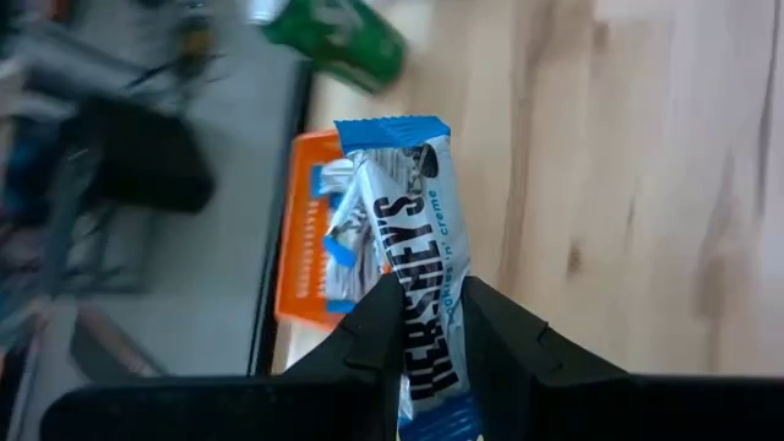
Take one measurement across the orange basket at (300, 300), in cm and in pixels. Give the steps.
Actual size ≈ 15.1 cm
Opposite edges: (307, 134), (309, 322)
Apparent size = sqrt((309 - 307)^2 + (322 - 134)^2) = 188 px
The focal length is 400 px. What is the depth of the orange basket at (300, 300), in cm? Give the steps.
Distance from the camera = focal length * actual size / apparent size = 400 * 15.1 / 188 = 32.1 cm
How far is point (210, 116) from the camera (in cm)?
230.8
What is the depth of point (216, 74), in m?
2.33
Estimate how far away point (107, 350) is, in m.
2.81
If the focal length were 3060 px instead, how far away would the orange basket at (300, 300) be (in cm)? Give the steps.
Distance from the camera = focal length * actual size / apparent size = 3060 * 15.1 / 188 = 245.8 cm
